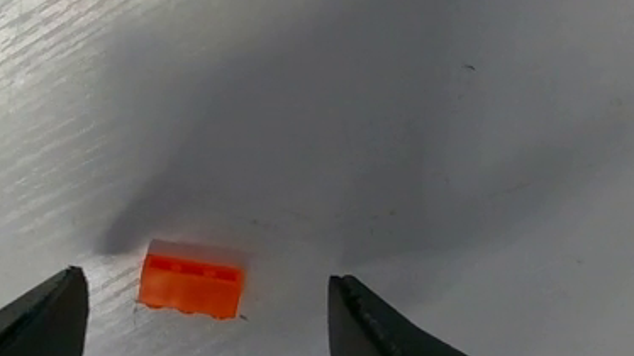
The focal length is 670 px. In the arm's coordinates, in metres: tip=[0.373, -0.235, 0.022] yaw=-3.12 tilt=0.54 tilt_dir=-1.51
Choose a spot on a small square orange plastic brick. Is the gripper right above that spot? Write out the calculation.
Small square orange plastic brick: pixel (190, 285)
Spot straight below the gripper: (207, 267)
Offset right in the picture ≈ -0.004 m
Offset up in the picture ≈ -0.005 m
Picture right, in the arm's axes = (cos(yaw), sin(yaw)) = (cos(-3.12), sin(-3.12)) = (-1.000, -0.022)
Picture up, in the arm's axes = (-sin(yaw), cos(yaw)) = (0.022, -1.000)
Move = offset right * picture right + offset up * picture up = -0.004 * (-1.000, -0.022) + (-0.005) * (0.022, -1.000) = (0.004, 0.005) m
New position = tip + move = (0.373, -0.235) + (0.004, 0.005) = (0.377, -0.230) m
Length of the move = sqrt(0.004^2 + 0.005^2) = 0.006 m
Lined up (within 0.02 m)? 0.006 < 0.02, so yes
